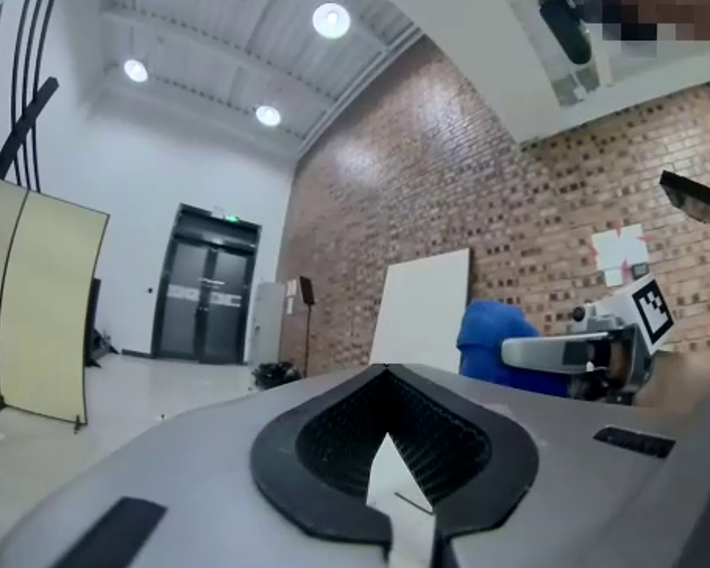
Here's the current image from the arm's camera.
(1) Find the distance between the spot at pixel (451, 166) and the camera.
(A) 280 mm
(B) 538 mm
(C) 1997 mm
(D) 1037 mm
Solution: C
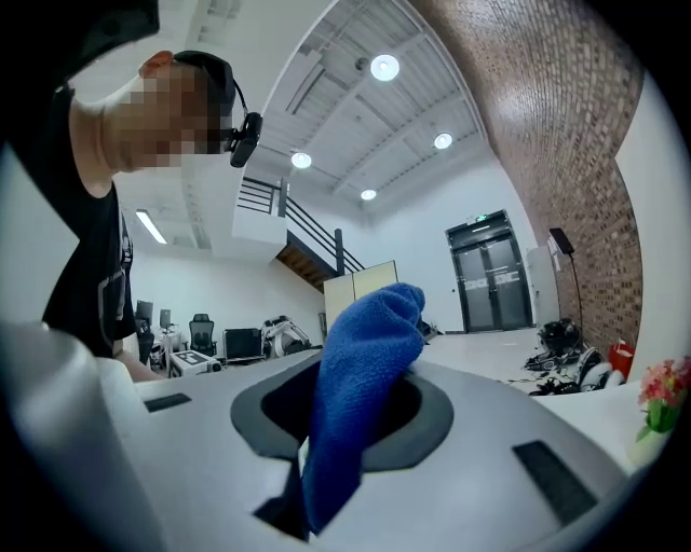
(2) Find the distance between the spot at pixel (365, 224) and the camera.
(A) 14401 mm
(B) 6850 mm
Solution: B
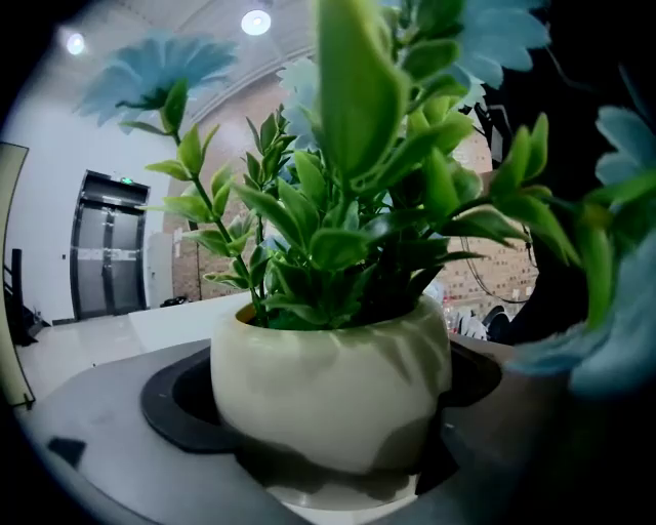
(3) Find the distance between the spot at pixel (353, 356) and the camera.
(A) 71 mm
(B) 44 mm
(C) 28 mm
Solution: A
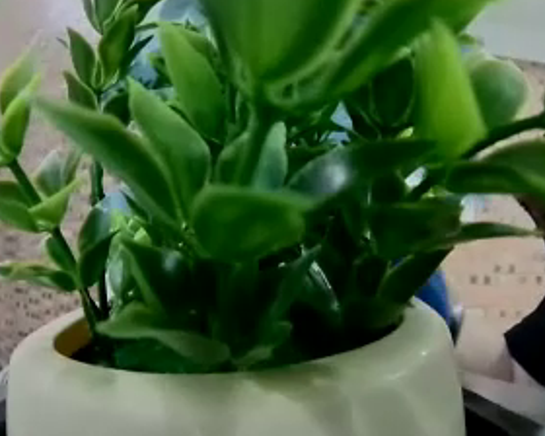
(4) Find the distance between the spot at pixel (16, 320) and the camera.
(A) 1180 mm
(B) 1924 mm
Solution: B
